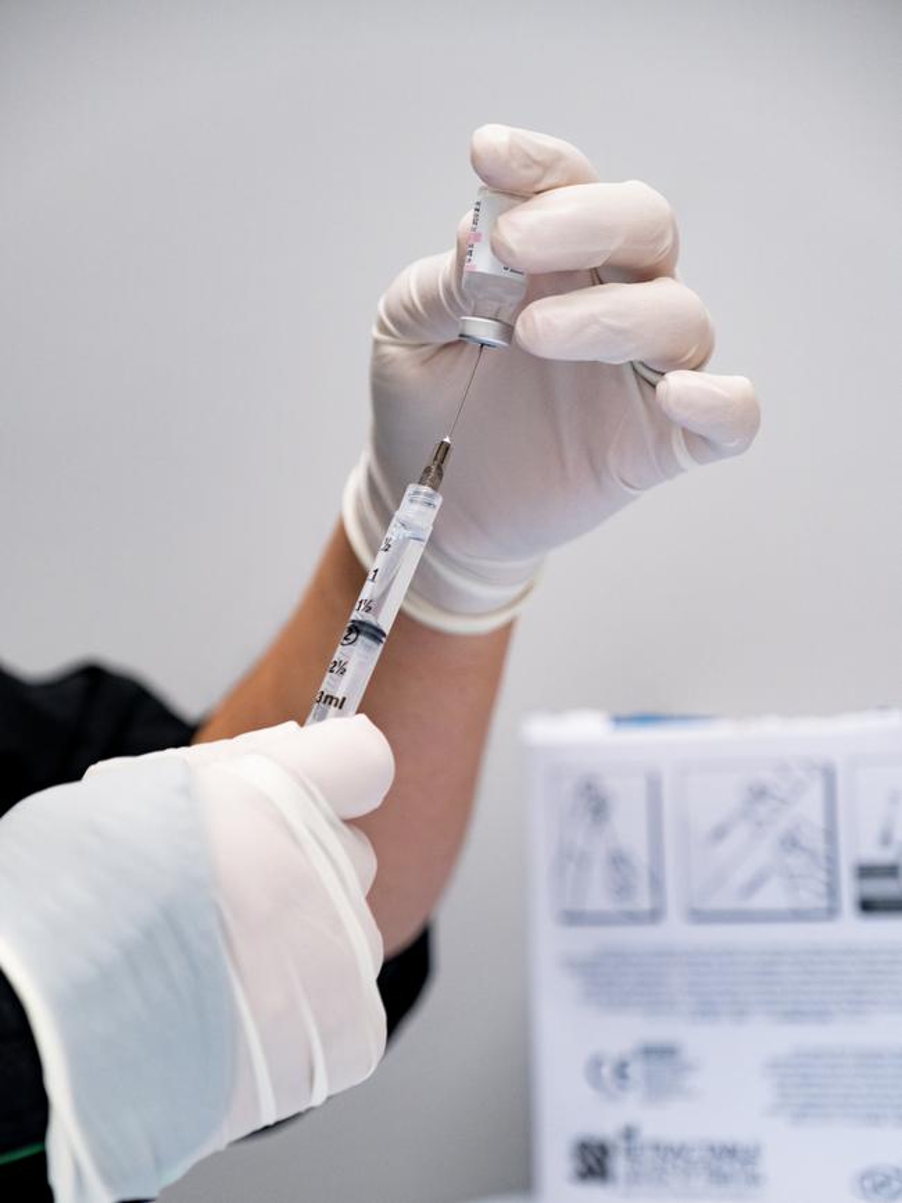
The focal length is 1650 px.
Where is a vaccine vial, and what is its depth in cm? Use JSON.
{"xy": [489, 276], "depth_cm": 37.4}
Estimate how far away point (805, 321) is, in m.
0.474
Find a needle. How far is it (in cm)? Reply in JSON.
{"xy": [444, 446], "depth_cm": 38.9}
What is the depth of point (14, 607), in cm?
55.0
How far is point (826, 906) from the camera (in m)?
0.446
